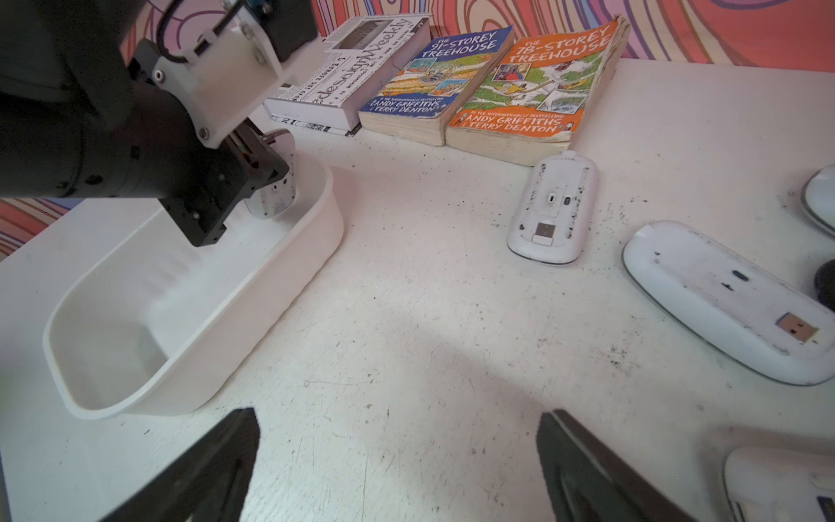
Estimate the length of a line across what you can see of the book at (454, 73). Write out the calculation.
Actual size ~ 20.8 cm
Edge pixels: (393, 135), (500, 29)
Size in the image = sqrt((500 - 393)**2 + (135 - 29)**2) = 151 px
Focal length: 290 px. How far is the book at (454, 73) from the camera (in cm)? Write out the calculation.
Depth = focal length * actual size / size in the image = 290 * 20.8 / 151 = 39.9 cm
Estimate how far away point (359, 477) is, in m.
0.191
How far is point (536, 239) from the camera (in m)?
0.235
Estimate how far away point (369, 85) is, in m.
0.410
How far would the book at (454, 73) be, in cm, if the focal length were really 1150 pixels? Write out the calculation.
Depth = focal length * actual size / size in the image = 1150 * 20.8 / 151 = 158.4 cm
